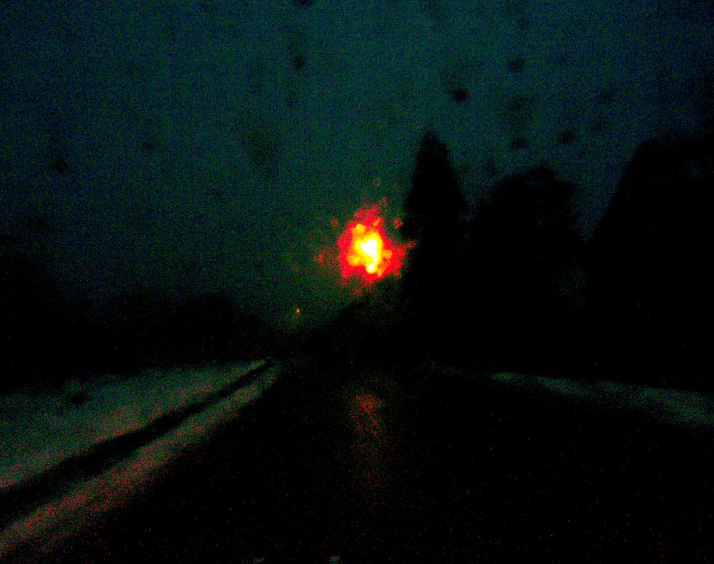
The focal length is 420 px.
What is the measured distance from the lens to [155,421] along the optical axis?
798cm

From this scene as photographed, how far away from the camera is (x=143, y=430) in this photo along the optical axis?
7.22m

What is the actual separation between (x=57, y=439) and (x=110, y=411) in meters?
4.31

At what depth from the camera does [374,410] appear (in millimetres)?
9569

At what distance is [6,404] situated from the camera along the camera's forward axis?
60.1 ft

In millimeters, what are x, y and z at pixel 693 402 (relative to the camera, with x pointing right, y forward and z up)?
(6482, 8296, -2341)

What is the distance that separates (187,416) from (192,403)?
5.34 ft

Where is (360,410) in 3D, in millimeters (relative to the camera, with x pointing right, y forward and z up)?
(31, 9481, -2942)

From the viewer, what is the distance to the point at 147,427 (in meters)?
7.45

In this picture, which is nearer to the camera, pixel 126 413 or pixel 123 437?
pixel 123 437

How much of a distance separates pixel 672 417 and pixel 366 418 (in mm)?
5258

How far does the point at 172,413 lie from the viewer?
29.2 ft

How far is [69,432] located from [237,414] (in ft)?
10.1

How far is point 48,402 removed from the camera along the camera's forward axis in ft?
56.4

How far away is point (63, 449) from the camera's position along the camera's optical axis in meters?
5.66

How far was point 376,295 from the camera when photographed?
52949 mm

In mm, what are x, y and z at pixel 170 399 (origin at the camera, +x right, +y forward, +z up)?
(-4998, 10632, -3055)

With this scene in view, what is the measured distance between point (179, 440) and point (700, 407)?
8.90m

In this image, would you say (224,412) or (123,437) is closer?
(123,437)

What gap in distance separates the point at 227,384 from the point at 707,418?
13411 mm
